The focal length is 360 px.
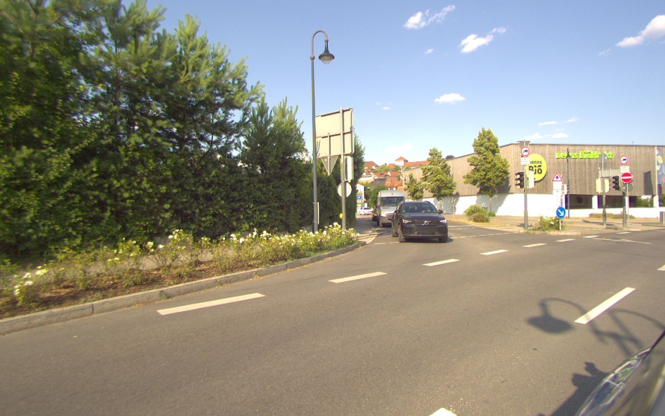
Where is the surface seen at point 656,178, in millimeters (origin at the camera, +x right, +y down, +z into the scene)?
(39844, -3495, 44905)

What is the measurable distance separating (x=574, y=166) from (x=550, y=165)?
327cm

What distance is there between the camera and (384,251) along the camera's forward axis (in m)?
11.3

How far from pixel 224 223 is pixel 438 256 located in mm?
6513

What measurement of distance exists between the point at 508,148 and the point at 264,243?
41.2m

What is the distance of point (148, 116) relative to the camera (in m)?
9.47

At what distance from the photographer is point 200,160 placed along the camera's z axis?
10.3m

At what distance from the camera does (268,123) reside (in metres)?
12.9

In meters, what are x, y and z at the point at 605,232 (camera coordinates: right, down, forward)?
(14.12, 1.20, 18.91)

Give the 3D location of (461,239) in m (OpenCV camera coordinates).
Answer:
(5.25, 1.24, 14.80)

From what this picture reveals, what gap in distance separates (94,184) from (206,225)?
316cm

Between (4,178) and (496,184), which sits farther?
(496,184)

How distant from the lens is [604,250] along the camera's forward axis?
11.5m

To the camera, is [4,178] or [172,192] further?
[172,192]

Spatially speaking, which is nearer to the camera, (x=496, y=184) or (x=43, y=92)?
(x=43, y=92)

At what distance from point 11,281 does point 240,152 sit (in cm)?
677

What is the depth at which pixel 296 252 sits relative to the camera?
8719 mm

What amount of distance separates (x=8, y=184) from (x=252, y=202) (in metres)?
6.20

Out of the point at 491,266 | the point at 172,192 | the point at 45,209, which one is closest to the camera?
the point at 45,209

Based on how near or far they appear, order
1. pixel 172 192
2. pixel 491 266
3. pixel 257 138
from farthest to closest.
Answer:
1. pixel 257 138
2. pixel 172 192
3. pixel 491 266

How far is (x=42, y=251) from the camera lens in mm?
7638

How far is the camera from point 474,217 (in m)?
26.4

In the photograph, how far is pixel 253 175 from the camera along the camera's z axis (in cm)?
1261
